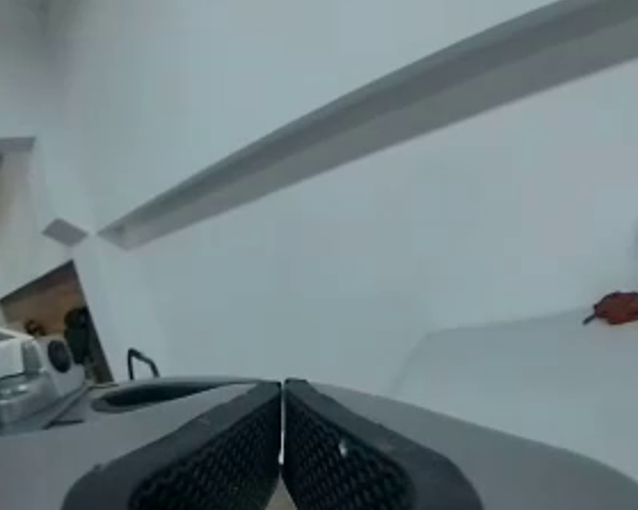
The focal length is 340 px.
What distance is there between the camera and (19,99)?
1.143 m

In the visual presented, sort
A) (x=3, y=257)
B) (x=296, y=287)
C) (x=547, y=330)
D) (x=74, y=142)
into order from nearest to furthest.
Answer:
(x=547, y=330), (x=296, y=287), (x=74, y=142), (x=3, y=257)

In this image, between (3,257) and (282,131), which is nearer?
(282,131)

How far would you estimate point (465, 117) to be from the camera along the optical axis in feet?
2.296

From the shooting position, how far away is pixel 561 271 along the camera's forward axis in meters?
0.700

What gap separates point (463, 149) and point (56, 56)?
6.154 feet

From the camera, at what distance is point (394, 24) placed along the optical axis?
23.15 inches

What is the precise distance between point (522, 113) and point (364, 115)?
35.6 centimetres

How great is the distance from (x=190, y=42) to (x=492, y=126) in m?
0.830

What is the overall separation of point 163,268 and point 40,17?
5.133 feet

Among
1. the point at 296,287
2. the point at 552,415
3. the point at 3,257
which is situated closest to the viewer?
the point at 552,415

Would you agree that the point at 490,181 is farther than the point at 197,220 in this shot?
No

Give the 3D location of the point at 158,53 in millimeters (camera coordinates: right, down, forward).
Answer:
(-500, -639, 908)

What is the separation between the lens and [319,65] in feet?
2.249

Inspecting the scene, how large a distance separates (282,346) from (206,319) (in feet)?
1.162

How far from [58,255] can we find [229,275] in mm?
1559

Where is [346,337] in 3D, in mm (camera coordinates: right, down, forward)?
(81, 239, 1005)

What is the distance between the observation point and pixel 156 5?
0.862 m

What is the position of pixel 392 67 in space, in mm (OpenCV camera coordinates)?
(152, -362, 617)

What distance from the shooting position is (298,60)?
70.5 cm

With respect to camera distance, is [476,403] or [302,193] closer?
[476,403]

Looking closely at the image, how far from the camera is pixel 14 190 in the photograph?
2.132m

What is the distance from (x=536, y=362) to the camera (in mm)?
624
